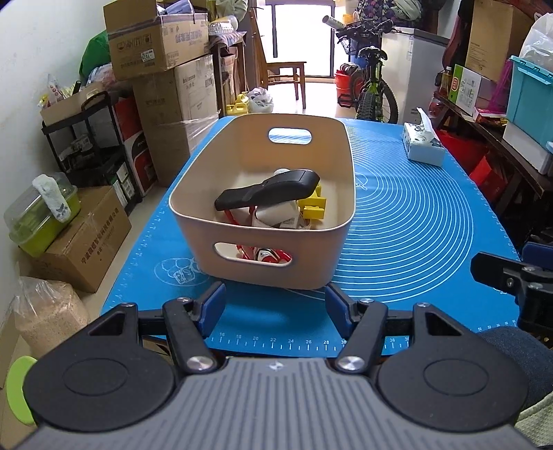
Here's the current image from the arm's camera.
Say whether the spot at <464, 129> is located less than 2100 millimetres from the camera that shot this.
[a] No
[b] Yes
b
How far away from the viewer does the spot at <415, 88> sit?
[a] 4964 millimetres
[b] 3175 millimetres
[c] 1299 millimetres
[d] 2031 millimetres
c
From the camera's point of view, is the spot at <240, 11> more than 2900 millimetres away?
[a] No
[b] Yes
a
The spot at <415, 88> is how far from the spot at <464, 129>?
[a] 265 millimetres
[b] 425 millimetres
b
